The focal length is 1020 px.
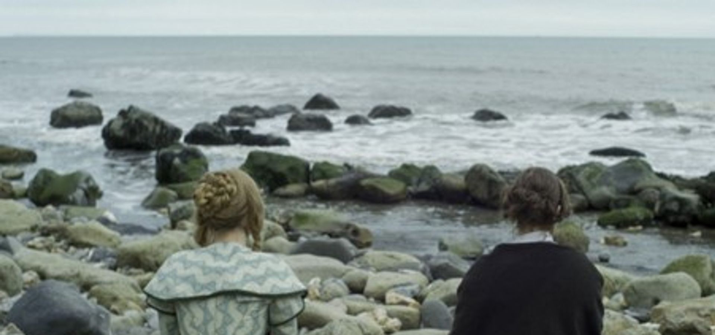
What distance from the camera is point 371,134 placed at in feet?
114

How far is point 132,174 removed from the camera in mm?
25297

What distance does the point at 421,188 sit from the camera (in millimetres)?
21594

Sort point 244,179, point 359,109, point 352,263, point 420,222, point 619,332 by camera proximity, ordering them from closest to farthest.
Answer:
point 244,179 < point 619,332 < point 352,263 < point 420,222 < point 359,109

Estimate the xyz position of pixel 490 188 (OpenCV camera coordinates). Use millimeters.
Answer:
(2689, 417, 20594)

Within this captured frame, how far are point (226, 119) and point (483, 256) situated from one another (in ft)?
112

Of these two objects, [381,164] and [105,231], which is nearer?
[105,231]

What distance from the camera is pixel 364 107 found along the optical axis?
4903 centimetres

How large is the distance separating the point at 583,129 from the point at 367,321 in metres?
29.3

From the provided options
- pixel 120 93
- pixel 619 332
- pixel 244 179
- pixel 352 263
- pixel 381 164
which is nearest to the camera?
pixel 244 179

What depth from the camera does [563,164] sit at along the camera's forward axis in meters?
26.5

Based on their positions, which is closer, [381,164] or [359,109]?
[381,164]

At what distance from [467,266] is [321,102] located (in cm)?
3472

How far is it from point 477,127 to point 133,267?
25852 millimetres

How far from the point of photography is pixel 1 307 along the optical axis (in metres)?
9.38

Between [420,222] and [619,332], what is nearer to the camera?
[619,332]

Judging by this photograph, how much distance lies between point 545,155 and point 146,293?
25.0m

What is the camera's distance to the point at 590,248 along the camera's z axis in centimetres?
1636

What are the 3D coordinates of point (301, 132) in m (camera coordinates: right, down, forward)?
(-1.95, -1.19, 35.16)

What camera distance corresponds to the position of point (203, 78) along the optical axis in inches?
2987

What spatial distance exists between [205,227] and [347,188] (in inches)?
683

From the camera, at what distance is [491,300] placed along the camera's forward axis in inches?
170

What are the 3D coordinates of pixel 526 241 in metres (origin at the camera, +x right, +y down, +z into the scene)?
(0.72, 0.31, 4.35)
